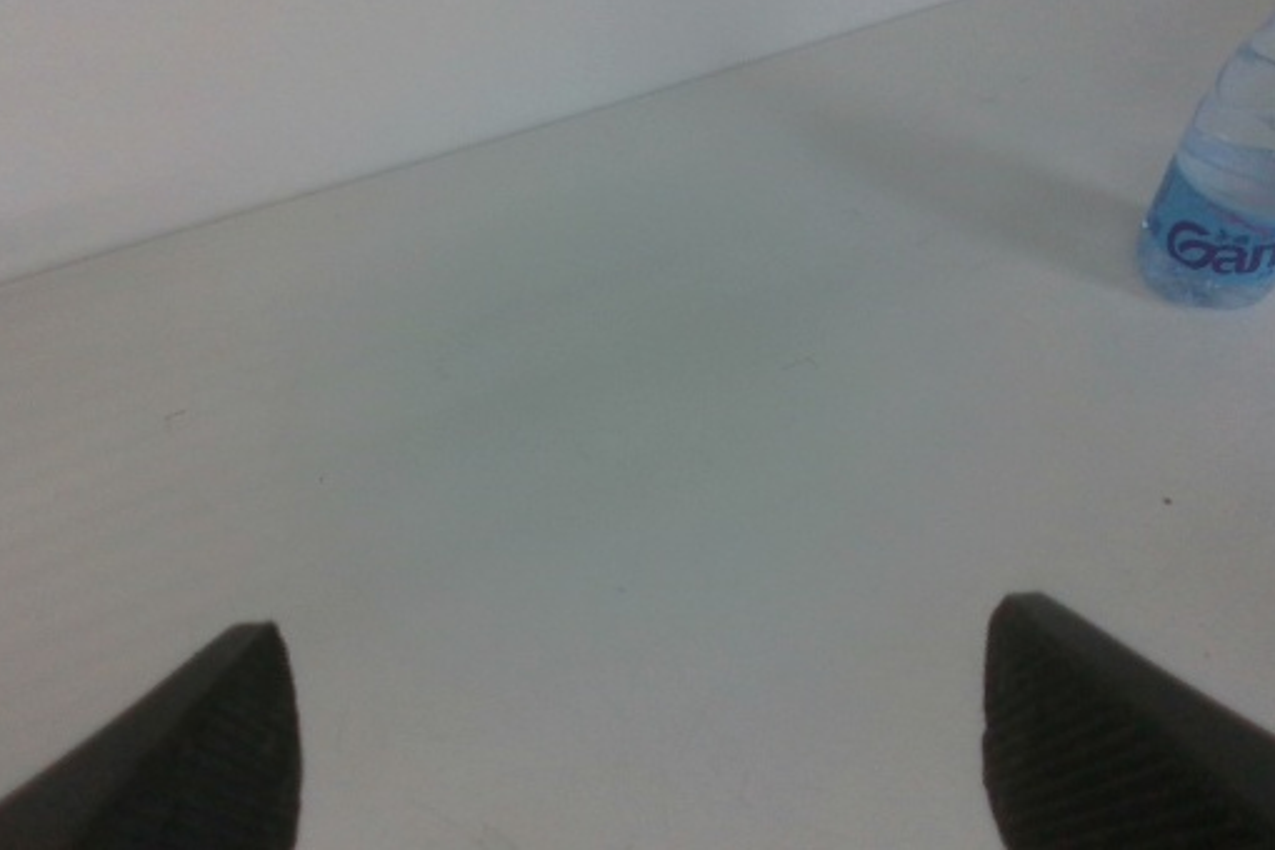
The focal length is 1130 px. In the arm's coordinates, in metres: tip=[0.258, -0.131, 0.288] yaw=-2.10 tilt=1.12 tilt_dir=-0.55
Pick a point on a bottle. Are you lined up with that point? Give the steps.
Bottle: pixel (1251, 163)
Going straight down, the gripper lands: below the image
Gap right in the image ~ 0.264 m
Gap up in the image ~ 0.325 m
Image right, in the arm's axes = (cos(yaw), sin(yaw)) = (cos(-2.10), sin(-2.10)) = (-0.505, -0.863)
Image up, in the arm's axes = (-sin(yaw), cos(yaw)) = (0.863, -0.505)
Move = gap right * image right + gap up * image up = 0.264 * (-0.505, -0.863) + 0.325 * (0.863, -0.505) = (0.147, -0.392) m
Target = tip + move = (0.258, -0.131) + (0.147, -0.392) = (0.405, -0.523) m
Length of the move = sqrt(0.147**2 + (-0.392)**2) = 0.419 m
Lined up (within 0.02 m)? 0.419 >= 0.02, so no
